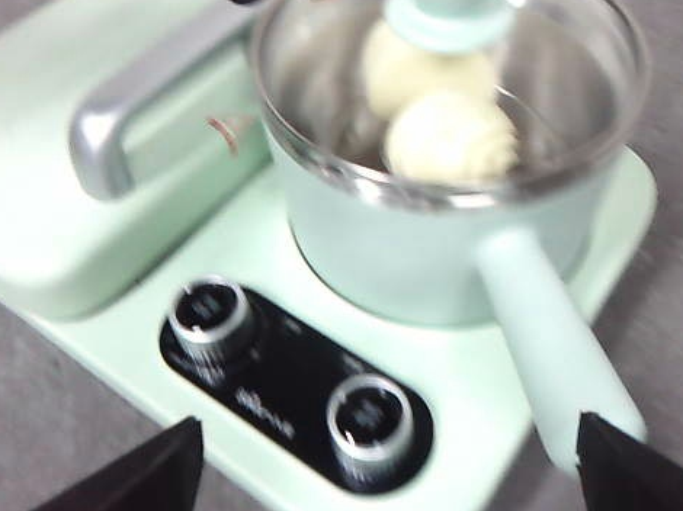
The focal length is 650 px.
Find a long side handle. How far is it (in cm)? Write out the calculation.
Pixel: (570, 379)
Edges: (516, 364), (588, 327)
Apparent size = √((588 − 516)² + (364 − 327)²) = 81 px
Real size ≈ 2.7 cm
Depth = focal length × real size ÷ apparent size = 650 × 2.7 ÷ 81 = 21.7 cm
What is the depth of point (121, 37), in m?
0.367
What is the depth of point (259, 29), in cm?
27.4
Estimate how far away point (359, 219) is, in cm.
24.6
